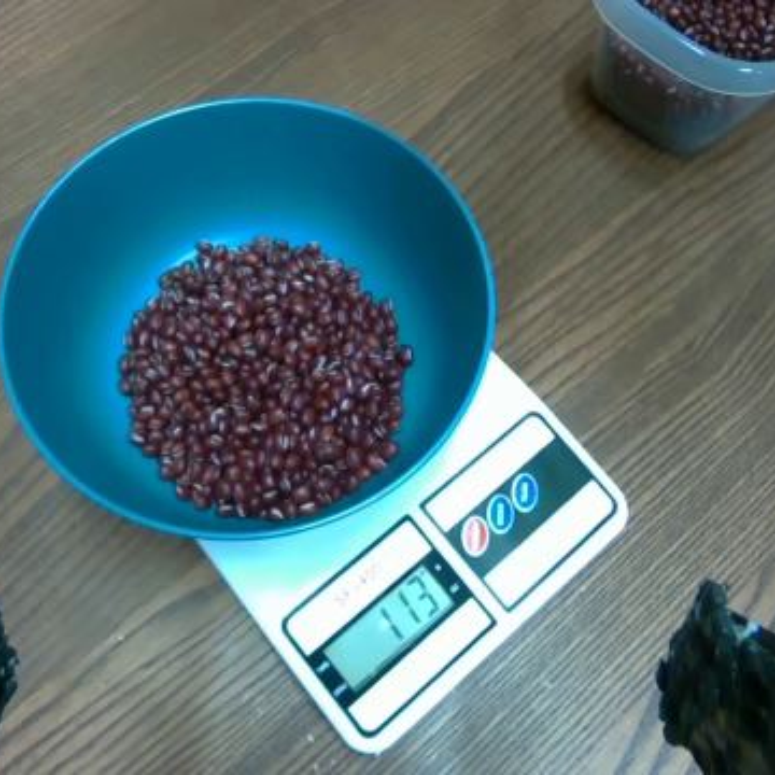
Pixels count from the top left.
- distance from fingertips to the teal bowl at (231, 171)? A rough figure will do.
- 23 centimeters.
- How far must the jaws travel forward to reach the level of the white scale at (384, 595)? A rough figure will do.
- 14 centimeters.
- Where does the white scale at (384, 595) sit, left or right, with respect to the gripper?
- Right.
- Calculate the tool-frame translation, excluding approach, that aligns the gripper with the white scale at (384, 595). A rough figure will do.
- 1 centimeter to the right, 12 centimeters down.
